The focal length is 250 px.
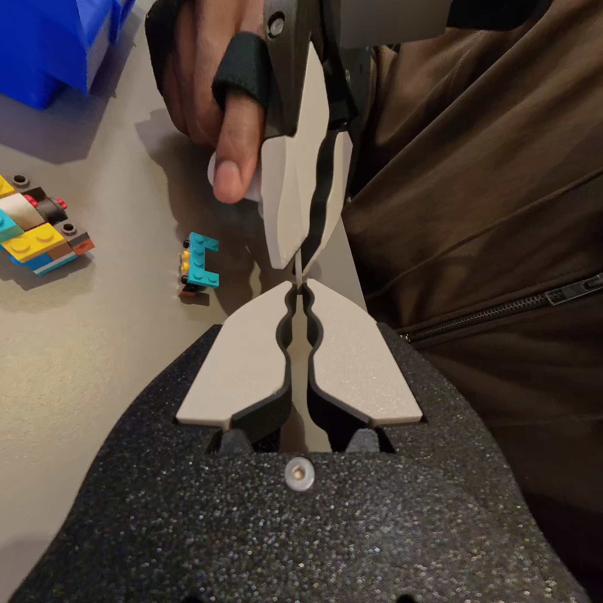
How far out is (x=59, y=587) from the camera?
0.04 m

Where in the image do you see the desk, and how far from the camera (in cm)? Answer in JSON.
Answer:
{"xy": [98, 375], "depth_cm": 10.8}

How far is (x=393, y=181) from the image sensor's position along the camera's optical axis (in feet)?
0.93

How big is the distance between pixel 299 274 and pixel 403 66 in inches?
12.28

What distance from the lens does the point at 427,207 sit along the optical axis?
0.25 meters

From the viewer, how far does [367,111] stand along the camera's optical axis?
303 mm

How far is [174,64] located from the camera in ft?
0.44

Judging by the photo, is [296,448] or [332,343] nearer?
[332,343]

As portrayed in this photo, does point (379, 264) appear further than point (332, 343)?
Yes

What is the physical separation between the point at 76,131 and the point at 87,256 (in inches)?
3.25

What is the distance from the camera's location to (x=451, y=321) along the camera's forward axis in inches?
9.37

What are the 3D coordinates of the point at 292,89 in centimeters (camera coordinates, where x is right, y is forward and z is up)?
(-0.3, 9.7, 8.1)

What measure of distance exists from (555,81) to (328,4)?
20.9 centimetres

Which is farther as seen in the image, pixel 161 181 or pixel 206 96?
pixel 161 181

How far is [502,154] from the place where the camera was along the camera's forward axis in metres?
0.21

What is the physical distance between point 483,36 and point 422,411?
0.34 m

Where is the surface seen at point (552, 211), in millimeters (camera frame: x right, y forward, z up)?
(189, 191, 68)

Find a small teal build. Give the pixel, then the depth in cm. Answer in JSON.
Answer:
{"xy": [199, 264], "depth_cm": 13.8}

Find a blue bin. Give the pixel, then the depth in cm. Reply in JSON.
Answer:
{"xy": [42, 49], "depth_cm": 11.1}

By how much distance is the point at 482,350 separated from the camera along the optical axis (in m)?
0.22
